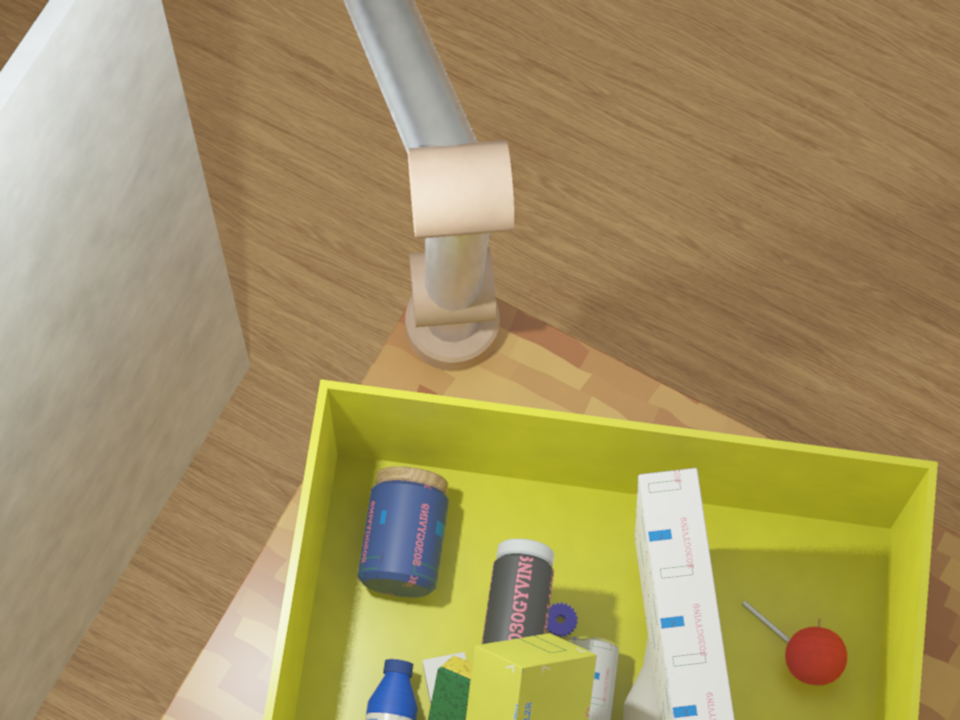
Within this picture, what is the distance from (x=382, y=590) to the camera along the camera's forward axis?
2.454 m

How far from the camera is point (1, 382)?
2468 millimetres

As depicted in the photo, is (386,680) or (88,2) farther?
(386,680)

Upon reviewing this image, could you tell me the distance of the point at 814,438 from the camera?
336.1cm

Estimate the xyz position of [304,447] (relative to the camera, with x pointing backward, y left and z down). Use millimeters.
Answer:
(-3350, 246, 122)

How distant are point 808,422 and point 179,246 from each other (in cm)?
101.3

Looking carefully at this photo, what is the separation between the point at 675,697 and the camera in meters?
2.174

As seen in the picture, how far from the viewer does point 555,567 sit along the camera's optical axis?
248.7 centimetres

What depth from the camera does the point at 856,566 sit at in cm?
249.0

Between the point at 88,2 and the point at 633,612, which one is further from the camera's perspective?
the point at 633,612

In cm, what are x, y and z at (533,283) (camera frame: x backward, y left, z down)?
(-343.5, -7.7, -11.0)

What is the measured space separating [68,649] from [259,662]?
83.4 cm

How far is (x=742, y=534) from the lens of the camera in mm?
2500

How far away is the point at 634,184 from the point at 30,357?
1225 millimetres

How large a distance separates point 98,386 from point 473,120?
3.083 ft

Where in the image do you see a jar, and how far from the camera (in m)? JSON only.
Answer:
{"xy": [404, 532], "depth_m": 2.414}

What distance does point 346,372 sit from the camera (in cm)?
338.8

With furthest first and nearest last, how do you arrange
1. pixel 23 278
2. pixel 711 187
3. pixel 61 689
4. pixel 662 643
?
pixel 711 187, pixel 61 689, pixel 23 278, pixel 662 643
